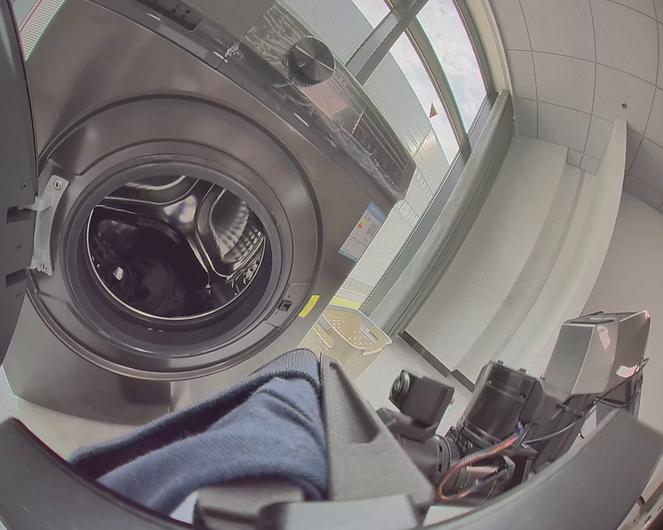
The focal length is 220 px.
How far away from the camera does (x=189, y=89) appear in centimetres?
15.7

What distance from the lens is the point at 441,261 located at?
6.632 feet

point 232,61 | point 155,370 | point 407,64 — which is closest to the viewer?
point 232,61

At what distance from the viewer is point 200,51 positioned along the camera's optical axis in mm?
137

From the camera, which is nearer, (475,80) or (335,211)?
(335,211)

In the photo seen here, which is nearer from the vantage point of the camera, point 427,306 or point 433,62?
point 433,62

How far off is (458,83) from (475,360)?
8.684ft

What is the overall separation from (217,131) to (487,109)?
275.5 centimetres

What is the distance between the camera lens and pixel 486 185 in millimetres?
1993

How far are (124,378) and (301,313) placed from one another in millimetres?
360

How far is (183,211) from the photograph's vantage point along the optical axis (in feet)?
1.478

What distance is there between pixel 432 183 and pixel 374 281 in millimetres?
1057

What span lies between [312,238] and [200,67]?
11.08 inches

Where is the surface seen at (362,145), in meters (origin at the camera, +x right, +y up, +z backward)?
(0.050, 0.178, -0.303)

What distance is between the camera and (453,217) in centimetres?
176.5

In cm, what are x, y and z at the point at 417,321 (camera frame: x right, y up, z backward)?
(93.6, -62.7, -232.6)

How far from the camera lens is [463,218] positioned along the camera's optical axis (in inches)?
75.44

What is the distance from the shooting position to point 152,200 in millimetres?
397

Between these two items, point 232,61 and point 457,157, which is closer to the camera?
point 232,61

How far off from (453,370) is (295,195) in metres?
2.583

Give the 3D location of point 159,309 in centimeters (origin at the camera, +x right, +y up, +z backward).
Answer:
(-31.9, -9.1, -34.0)

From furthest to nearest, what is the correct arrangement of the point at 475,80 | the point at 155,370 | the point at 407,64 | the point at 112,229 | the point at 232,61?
the point at 475,80
the point at 407,64
the point at 112,229
the point at 155,370
the point at 232,61

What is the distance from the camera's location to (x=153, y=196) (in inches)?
15.51
